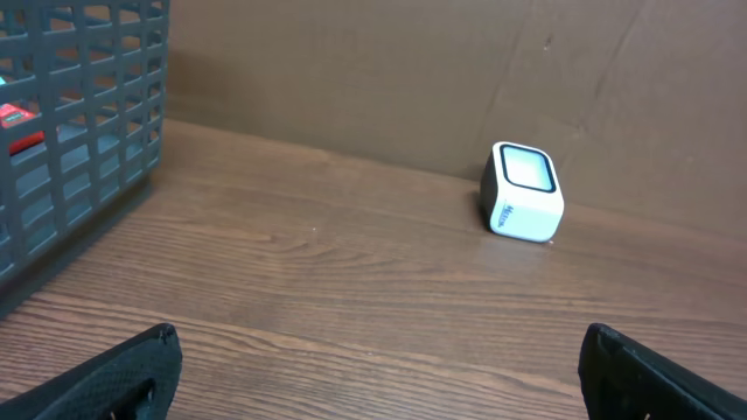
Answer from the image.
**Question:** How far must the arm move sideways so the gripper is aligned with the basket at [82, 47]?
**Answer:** Estimate: 0.191 metres to the left.

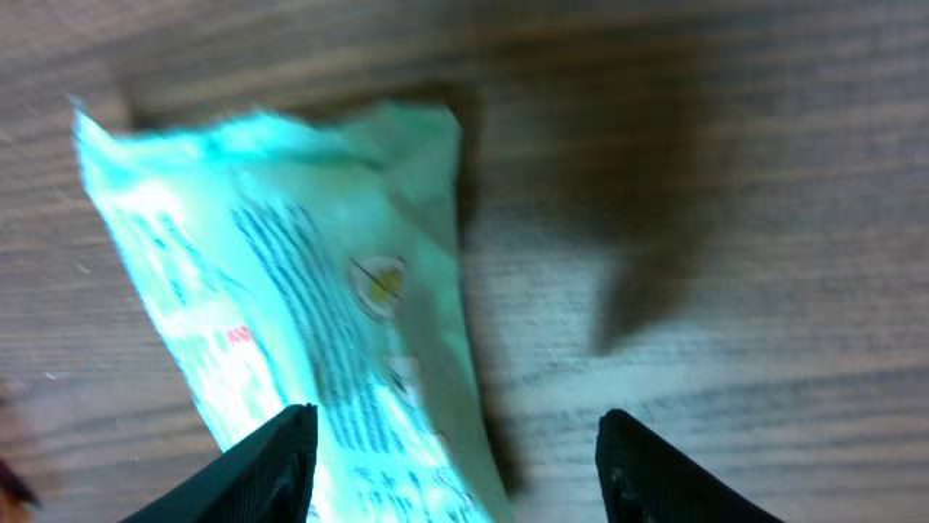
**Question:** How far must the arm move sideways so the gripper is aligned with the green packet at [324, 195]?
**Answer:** Estimate: 0.025 metres to the left.

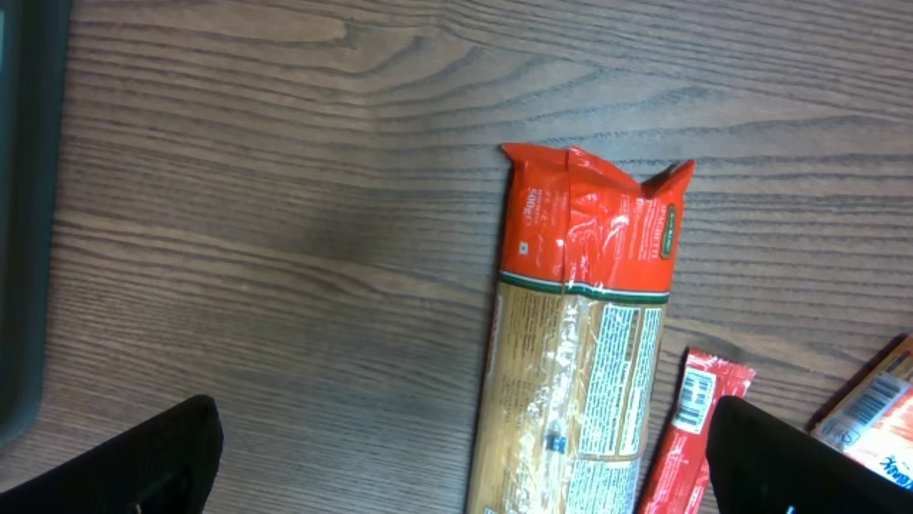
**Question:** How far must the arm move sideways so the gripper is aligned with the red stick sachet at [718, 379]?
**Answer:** Estimate: 0.137 metres to the right.

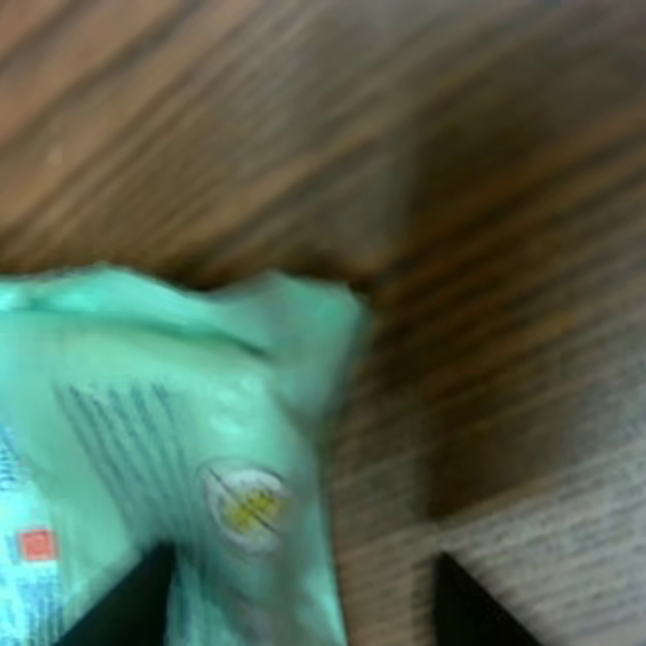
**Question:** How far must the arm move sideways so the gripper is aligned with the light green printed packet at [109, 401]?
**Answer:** Estimate: 0.030 metres to the left.

